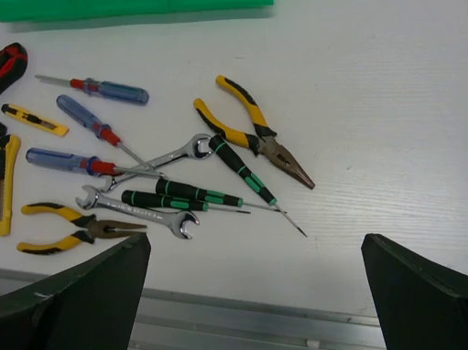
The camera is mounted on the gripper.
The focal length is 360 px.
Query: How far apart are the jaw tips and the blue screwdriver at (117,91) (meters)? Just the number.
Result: 0.350
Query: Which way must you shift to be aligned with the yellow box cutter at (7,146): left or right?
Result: left
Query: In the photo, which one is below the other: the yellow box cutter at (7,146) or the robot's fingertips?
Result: the robot's fingertips
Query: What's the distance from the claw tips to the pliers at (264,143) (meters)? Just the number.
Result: 0.245
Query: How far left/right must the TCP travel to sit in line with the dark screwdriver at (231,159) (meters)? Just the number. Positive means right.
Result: -0.026
